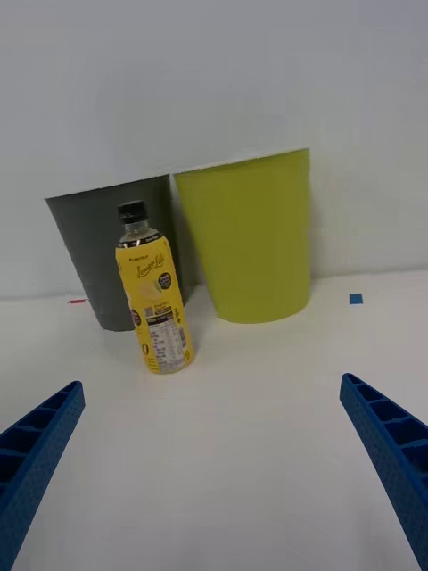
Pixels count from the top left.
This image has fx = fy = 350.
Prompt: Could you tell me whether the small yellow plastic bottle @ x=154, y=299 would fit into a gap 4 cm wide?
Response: no

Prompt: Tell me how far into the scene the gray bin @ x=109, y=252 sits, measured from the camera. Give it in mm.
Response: 511

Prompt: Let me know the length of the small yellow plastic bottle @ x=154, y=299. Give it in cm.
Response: 18.7

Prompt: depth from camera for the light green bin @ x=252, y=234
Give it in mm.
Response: 460

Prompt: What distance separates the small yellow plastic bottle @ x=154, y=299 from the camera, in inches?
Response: 15.6

